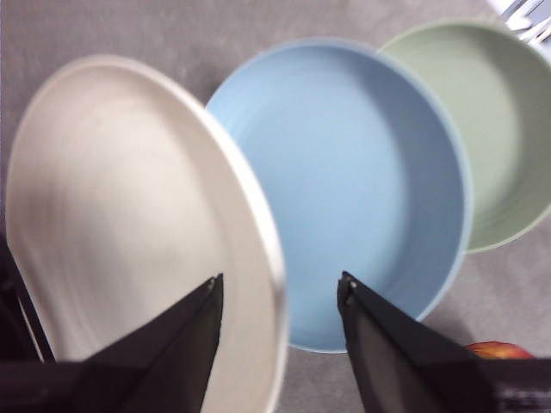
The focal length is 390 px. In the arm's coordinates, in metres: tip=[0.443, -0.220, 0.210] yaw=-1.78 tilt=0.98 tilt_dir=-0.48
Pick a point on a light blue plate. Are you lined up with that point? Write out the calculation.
Light blue plate: at (355, 154)
Where the gripper would land if it went straight down: (269, 297)
Error right in the picture ≈ 0.068 m
Error up in the picture ≈ 0.115 m
Picture right, in the arm's axes = (cos(yaw), sin(yaw)) = (cos(-1.78), sin(-1.78)) = (-0.208, -0.978)
Picture up, in the arm's axes = (-sin(yaw), cos(yaw)) = (0.978, -0.208)
Move = error right * picture right + error up * picture up = 0.068 * (-0.208, -0.978) + 0.115 * (0.978, -0.208) = (0.098, -0.090) m
Goal = tip + move = (0.443, -0.220) + (0.098, -0.090) = (0.541, -0.310) m
Length of the move = sqrt(0.098^2 + (-0.090)^2) = 0.133 m
Lined up (within 0.02 m)? 0.133 >= 0.02, so no
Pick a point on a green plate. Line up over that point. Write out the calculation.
Green plate: at (491, 81)
Where the gripper would land if it went straight down: (269, 297)
Error right in the picture ≈ 0.190 m
Error up in the picture ≈ 0.208 m
Picture right, in the arm's axes = (cos(yaw), sin(yaw)) = (cos(-1.78), sin(-1.78)) = (-0.208, -0.978)
Picture up, in the arm's axes = (-sin(yaw), cos(yaw)) = (0.978, -0.208)
Move = error right * picture right + error up * picture up = 0.190 * (-0.208, -0.978) + 0.208 * (0.978, -0.208) = (0.164, -0.229) m
Goal = tip + move = (0.443, -0.220) + (0.164, -0.229) = (0.607, -0.449) m
Length of the move = sqrt(0.164^2 + (-0.229)^2) = 0.282 m
Lined up before the move (within 0.02 m)? 0.282 >= 0.02, so no
